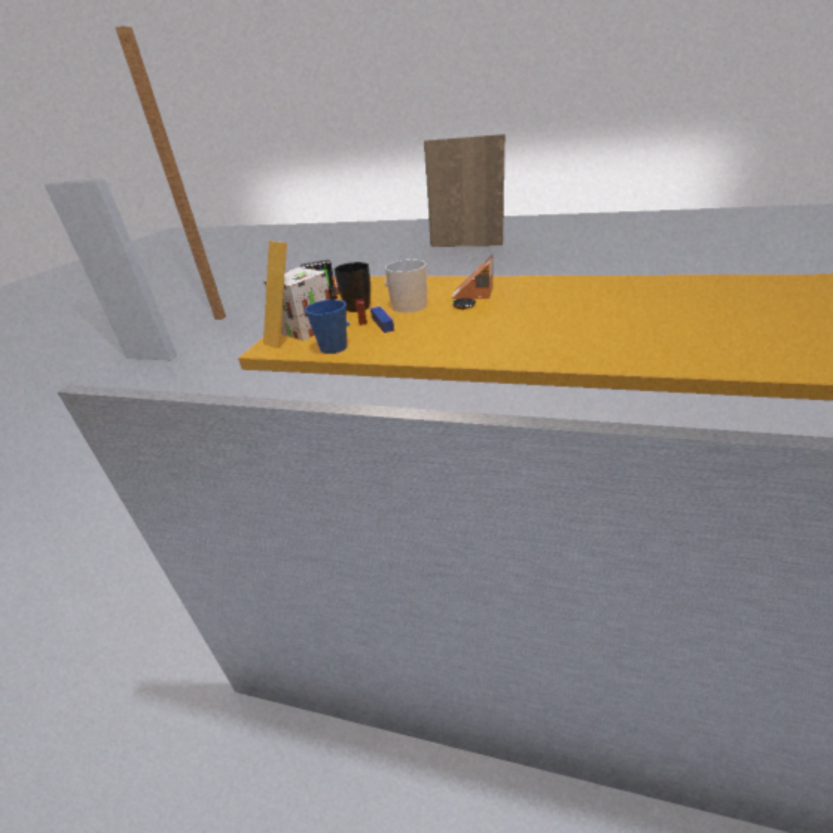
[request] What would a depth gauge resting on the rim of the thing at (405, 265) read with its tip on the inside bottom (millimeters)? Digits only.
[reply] 94
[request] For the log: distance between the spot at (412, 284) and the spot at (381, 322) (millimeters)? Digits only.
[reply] 128
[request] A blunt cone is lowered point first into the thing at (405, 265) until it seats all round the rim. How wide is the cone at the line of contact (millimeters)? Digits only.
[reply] 90
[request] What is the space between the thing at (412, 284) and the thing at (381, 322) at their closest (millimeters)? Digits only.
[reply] 38
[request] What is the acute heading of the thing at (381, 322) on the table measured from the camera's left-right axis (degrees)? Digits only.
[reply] 69
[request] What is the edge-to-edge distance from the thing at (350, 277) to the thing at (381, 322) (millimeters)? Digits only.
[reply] 49
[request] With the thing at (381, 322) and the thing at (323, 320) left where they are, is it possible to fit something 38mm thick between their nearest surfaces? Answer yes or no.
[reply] Yes
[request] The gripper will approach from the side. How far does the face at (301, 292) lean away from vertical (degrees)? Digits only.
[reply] 0
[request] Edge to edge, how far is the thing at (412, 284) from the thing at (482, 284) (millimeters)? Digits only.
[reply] 61
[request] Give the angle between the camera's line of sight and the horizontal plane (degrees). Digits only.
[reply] 34
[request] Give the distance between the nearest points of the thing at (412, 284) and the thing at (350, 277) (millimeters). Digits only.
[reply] 39
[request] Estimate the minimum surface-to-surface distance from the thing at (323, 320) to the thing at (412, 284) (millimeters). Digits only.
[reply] 171
